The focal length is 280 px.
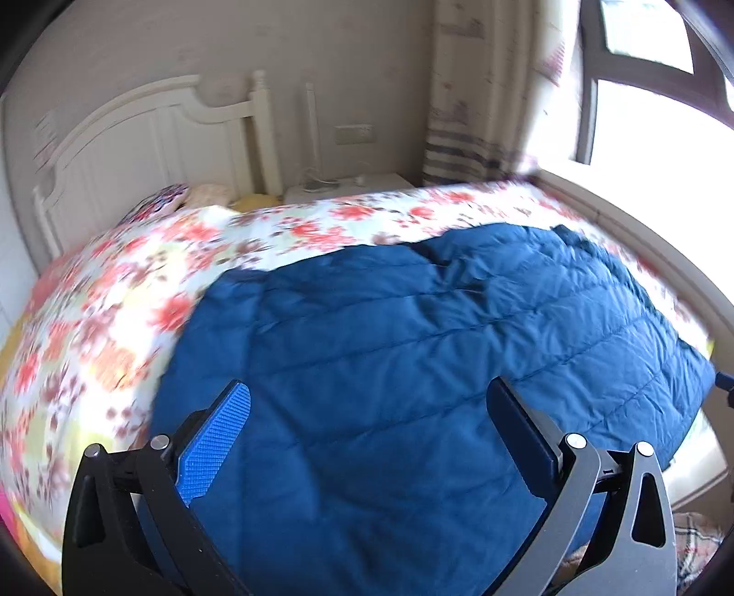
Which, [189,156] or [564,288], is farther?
[189,156]

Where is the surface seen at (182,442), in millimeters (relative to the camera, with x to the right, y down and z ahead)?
(-56, 42, 64)

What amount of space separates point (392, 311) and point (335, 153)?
3.514ft

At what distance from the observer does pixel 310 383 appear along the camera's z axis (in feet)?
0.571

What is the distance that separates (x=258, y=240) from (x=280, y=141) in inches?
31.95

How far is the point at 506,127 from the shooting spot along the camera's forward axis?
562mm

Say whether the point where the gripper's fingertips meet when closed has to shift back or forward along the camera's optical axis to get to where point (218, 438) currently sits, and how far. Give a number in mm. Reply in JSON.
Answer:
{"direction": "back", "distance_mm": 51}

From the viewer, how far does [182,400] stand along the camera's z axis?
0.498 ft

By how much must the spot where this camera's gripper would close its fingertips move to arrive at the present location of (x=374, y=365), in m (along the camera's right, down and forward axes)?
(0.004, 0.005, 0.052)

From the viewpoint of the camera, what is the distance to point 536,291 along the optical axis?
21.2cm

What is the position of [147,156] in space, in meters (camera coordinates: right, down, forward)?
(-0.920, -0.613, 0.783)

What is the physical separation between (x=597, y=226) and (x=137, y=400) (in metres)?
0.768

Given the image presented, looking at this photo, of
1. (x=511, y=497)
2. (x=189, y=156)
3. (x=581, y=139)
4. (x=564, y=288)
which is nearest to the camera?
(x=511, y=497)

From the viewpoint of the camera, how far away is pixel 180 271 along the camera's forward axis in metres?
0.345

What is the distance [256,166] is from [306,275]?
3.278 ft

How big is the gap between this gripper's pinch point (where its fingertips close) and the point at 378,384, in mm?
46

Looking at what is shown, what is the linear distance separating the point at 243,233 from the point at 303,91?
83.7 cm

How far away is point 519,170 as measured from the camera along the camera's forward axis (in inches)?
22.70

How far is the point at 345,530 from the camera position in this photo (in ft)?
0.358

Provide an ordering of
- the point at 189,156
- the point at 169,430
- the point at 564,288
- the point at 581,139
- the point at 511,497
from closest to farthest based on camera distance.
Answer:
the point at 511,497
the point at 169,430
the point at 564,288
the point at 581,139
the point at 189,156

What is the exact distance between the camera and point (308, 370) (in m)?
0.181

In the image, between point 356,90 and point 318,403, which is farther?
point 356,90

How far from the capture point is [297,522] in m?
0.113

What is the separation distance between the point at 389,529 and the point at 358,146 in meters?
1.235

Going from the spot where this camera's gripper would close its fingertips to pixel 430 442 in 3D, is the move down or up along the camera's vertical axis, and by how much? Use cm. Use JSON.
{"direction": "down", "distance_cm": 4.2}

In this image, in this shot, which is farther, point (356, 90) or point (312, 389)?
point (356, 90)

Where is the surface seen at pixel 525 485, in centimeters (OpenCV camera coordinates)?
(8.5, 9.9, 11.4)
